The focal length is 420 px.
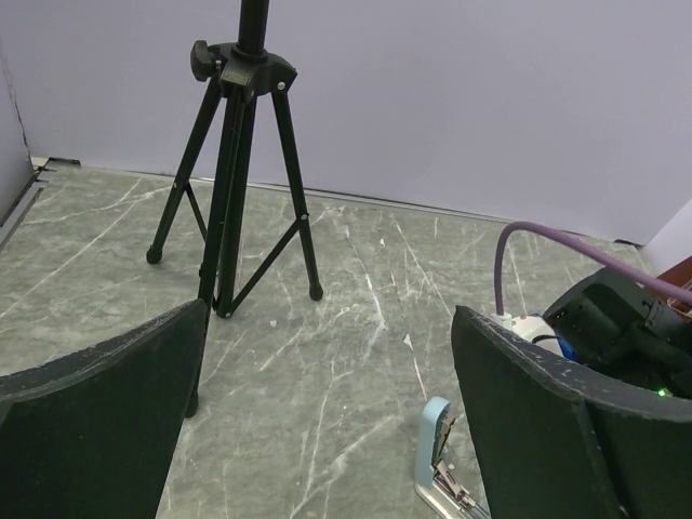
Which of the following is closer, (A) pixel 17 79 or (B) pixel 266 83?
(B) pixel 266 83

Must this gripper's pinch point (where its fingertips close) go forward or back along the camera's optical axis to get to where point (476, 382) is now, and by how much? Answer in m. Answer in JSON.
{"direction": "back", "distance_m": 0.029}

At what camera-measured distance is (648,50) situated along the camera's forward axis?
2.116 feet

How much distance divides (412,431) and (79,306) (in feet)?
1.307

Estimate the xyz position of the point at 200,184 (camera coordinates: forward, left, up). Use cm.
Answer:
(69.2, 23.6, 12.8)

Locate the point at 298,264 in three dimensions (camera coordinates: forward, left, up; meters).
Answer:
(0.610, 0.066, -0.003)

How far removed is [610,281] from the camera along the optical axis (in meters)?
0.328

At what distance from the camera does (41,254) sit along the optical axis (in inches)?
20.13

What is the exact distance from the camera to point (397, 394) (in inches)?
19.48

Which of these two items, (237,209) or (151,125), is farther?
(151,125)

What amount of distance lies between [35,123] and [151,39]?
0.751 ft

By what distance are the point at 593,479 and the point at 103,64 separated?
69.9cm

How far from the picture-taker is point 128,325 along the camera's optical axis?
18.54 inches

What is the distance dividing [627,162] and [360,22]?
56.4 centimetres

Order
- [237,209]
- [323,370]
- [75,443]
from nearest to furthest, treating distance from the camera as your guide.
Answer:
[75,443]
[237,209]
[323,370]

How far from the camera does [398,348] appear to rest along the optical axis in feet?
1.786

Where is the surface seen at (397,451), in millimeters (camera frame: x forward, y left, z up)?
(444, -56, -199)

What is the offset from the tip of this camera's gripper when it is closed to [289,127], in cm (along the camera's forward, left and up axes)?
(21.3, 4.1, 13.3)

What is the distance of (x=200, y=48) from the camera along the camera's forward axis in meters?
0.290

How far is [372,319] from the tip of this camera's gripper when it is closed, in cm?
42.6

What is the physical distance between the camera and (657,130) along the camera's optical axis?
0.741 meters

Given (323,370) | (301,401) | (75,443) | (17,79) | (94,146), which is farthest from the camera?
(94,146)

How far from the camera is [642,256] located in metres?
0.895

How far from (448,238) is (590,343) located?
426 mm

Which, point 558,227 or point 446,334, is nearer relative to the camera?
point 446,334

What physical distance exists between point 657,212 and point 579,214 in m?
0.173

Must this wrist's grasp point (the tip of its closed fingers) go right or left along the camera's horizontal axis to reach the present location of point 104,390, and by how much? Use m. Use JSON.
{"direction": "left", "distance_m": 0.044}
